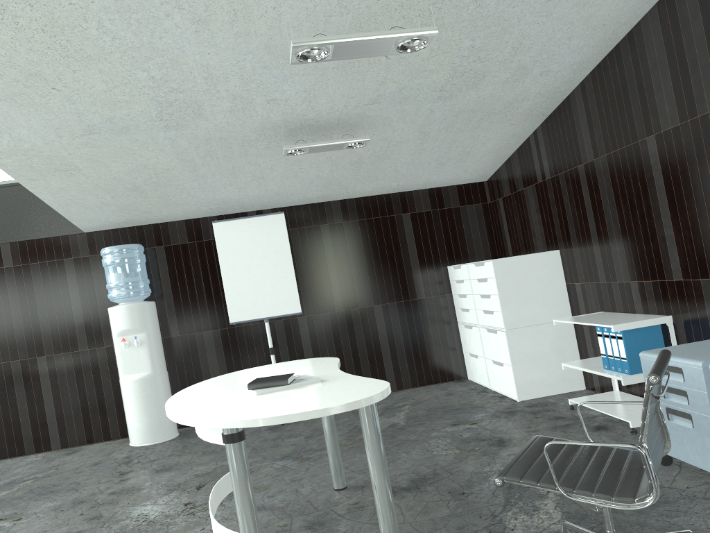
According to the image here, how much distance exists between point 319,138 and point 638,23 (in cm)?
221

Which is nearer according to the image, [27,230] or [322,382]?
[322,382]

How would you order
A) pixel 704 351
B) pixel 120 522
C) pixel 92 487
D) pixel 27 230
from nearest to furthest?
pixel 704 351, pixel 120 522, pixel 92 487, pixel 27 230

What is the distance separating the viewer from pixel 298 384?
2700 millimetres

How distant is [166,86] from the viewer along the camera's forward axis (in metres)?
3.47

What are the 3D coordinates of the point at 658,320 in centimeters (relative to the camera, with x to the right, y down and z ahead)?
(185, 33, 375)

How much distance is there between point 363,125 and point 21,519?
3.44m

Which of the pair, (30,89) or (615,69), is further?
(615,69)

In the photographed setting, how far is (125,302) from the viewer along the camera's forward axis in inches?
216

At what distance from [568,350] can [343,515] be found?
268cm

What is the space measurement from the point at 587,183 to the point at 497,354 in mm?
1630

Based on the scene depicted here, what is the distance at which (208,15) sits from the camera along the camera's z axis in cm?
292

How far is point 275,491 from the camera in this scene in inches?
145

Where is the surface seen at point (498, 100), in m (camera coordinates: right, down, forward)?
(1.03, -1.20, 4.43)

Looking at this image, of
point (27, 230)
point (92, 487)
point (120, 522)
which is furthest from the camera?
point (27, 230)

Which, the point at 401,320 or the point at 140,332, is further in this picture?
the point at 401,320

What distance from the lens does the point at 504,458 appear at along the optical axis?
12.0 feet

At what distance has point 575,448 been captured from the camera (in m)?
2.40

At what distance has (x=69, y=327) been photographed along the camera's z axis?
5.79m

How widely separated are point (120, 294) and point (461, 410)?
122 inches

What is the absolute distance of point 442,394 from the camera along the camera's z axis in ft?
18.7

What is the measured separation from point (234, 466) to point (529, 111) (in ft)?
11.8

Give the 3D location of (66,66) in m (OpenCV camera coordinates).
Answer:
(-1.46, -1.01, 3.12)
